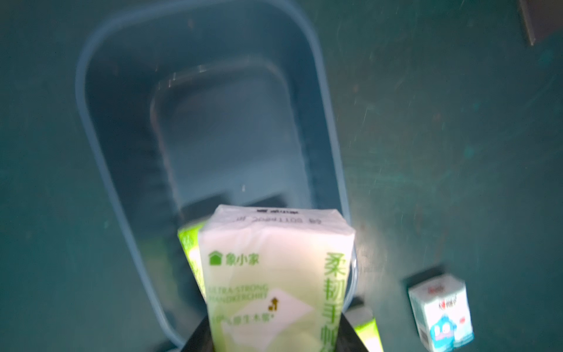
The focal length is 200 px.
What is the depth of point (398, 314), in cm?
24.8
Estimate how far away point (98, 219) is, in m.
0.205
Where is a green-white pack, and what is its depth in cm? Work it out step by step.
Location: (276, 254)
Edges: (203, 277), (346, 283)
Size in pixels = sqrt((346 - 203)^2 + (283 - 277)^2) = 143 px
Physical size ≈ 4.7 cm
Distance = focal length * physical size / size in pixels = 200 * 4.7 / 143 = 6.6 cm
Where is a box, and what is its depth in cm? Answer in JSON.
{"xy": [438, 297], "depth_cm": 22.2}
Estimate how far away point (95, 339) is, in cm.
22.7
